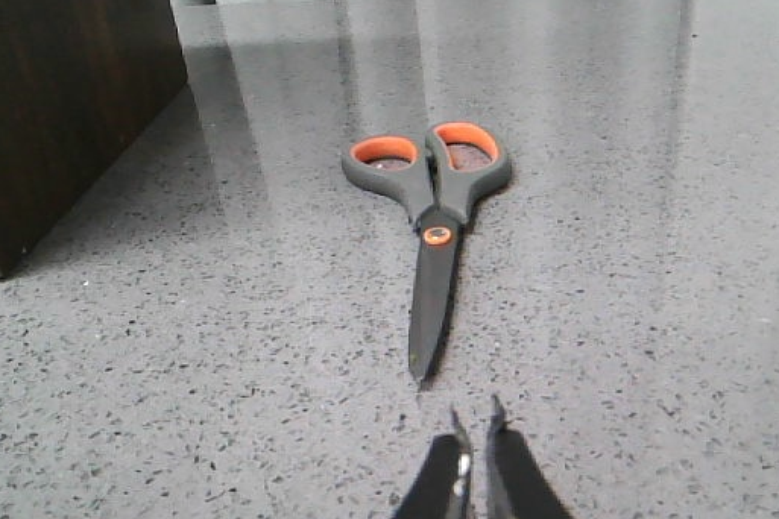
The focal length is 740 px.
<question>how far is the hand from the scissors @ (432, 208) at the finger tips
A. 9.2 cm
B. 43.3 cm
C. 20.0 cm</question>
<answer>C</answer>
